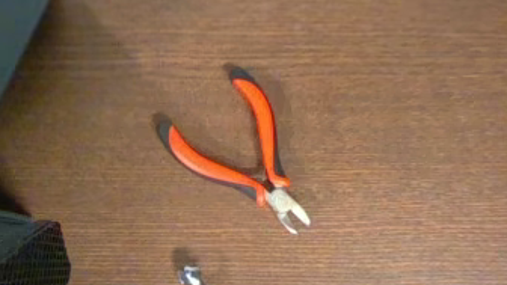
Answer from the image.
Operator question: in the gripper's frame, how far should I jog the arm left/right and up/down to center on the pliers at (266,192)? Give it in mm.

The sideways and vertical offset from the gripper's axis to the pliers at (266,192) is 22 mm to the left and 121 mm down.

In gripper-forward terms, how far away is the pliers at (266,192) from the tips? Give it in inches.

The pliers at (266,192) lies ahead of the gripper tips, along the gripper axis, by 6.7 in.

